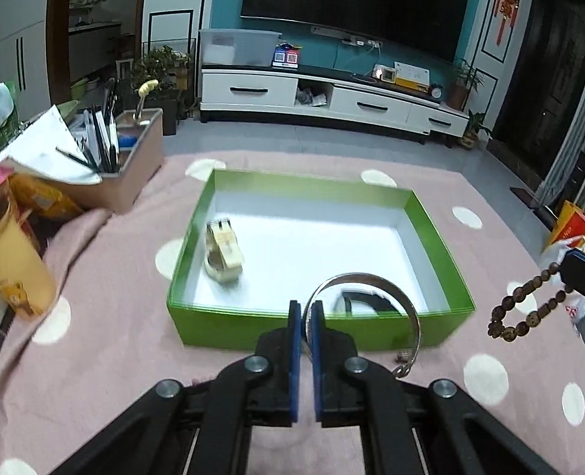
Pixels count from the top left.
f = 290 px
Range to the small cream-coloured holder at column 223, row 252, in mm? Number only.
265
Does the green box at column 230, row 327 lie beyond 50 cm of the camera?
No
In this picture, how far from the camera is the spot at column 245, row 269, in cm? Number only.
32.6
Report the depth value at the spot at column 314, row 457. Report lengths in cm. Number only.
18.4
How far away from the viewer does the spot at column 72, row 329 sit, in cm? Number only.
22.5
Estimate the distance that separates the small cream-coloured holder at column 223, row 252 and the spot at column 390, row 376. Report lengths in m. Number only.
0.216
